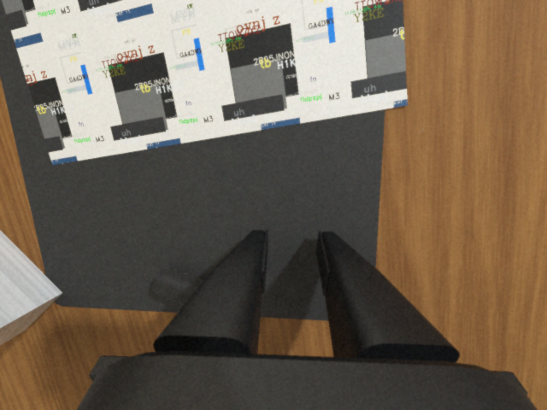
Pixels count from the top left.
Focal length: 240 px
farther object (the spot at x=426, y=108 | the spot at x=285, y=272) = the spot at x=285, y=272
the spot at x=86, y=194 depth from viewpoint = 152 mm
sensor-to-spot at x=180, y=102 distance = 133 mm
distance from the spot at x=296, y=161 to the spot at x=285, y=272 = 67 mm
dist the spot at x=442, y=107 to the spot at x=426, y=108 = 8 mm
the spot at x=296, y=161 depth value = 132 mm
depth of the spot at x=442, y=107 = 120 mm
the spot at x=92, y=105 to the spot at x=180, y=102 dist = 54 mm
